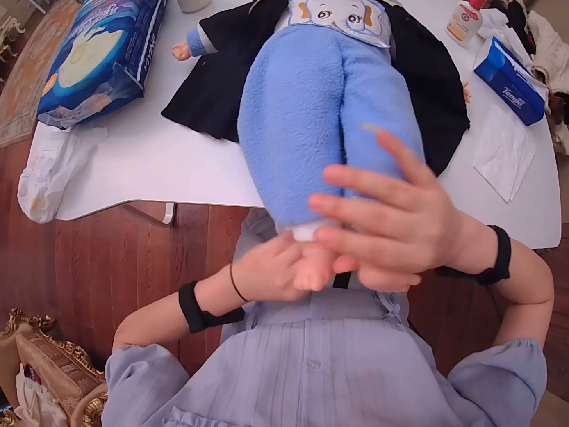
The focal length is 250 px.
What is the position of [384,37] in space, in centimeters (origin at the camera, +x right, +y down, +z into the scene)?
(12.9, -22.5, 24.5)

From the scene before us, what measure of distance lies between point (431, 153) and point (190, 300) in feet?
1.212

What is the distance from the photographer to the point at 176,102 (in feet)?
1.071

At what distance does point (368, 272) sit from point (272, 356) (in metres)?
0.137

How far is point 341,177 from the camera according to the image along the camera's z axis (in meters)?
0.164

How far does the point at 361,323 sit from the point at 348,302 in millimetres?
75

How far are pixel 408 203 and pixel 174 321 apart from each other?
0.294 metres

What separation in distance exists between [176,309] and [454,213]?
32.6 centimetres

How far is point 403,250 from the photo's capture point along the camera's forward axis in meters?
0.157

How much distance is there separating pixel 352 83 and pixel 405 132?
6.9 cm

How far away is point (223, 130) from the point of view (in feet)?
1.047

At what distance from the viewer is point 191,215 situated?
1079 mm

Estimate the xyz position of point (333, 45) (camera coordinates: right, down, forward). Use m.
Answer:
(0.049, -0.165, 0.205)

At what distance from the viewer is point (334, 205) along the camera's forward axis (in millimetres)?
168

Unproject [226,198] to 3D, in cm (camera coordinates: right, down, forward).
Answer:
(-7.7, -2.0, 32.6)

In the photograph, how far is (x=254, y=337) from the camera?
258mm

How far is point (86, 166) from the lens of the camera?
33.5 cm

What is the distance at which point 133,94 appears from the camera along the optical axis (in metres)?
0.301
